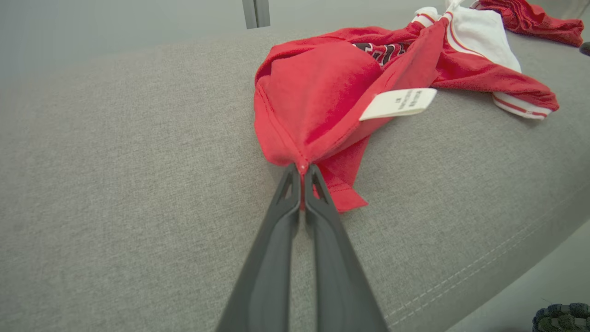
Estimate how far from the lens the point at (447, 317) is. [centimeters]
14.8
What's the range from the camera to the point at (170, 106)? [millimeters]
238
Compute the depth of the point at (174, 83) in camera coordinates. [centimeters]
26.9
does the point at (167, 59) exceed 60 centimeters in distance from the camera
Nope
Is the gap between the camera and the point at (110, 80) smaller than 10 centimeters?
Nope
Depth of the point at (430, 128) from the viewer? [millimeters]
220
